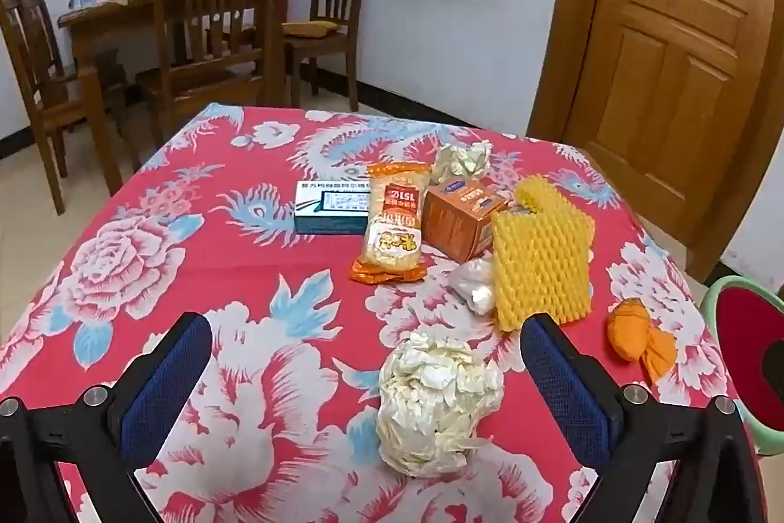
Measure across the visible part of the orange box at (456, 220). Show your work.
Physical span ≈ 6.3 cm
Edge pixels: (442, 252), (476, 179)
Span in the image = √((476 − 442)² + (252 − 179)²) = 81 px
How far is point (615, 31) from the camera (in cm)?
115.9
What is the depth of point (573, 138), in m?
1.498
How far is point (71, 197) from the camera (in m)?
1.215
